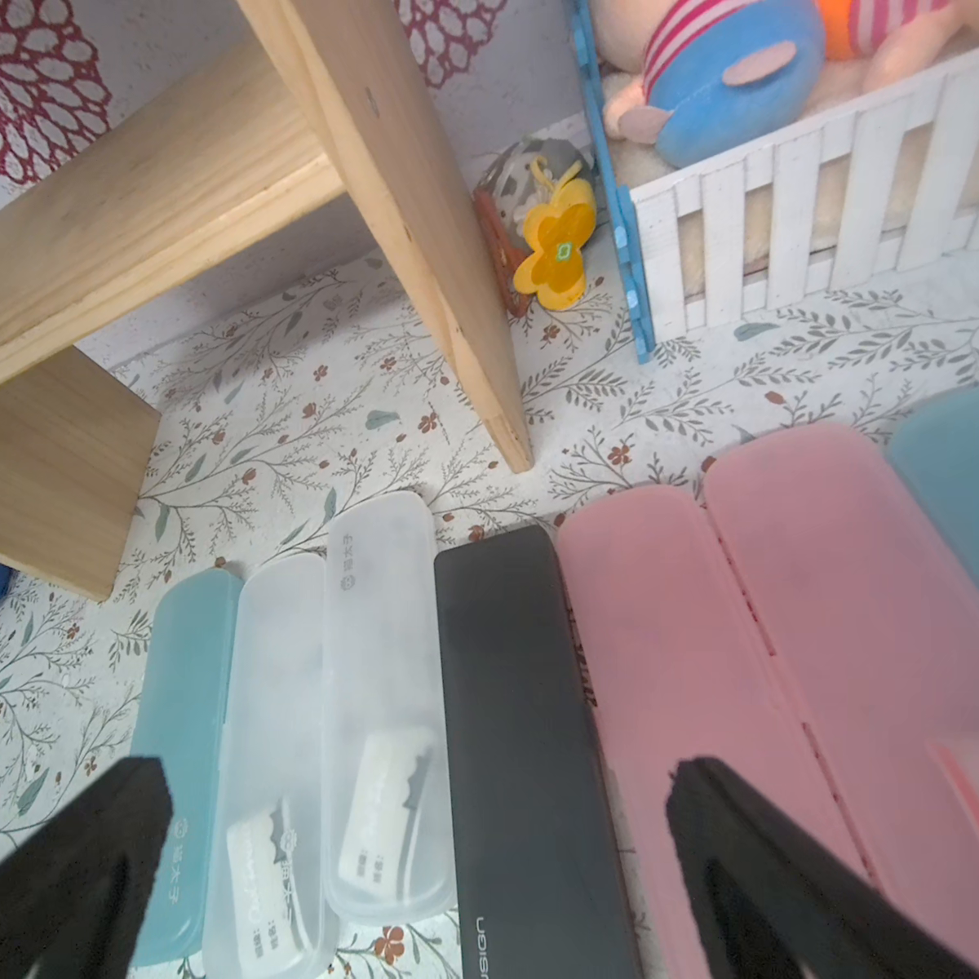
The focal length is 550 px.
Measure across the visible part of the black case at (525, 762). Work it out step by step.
Physical size: about 7.0 cm
Edges: (450, 777), (596, 749)
Apparent size = sqrt((596 - 450)^2 + (777 - 749)^2) = 149 px
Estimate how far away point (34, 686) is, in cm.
47.2
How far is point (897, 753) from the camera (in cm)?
21.1
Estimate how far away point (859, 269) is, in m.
0.302
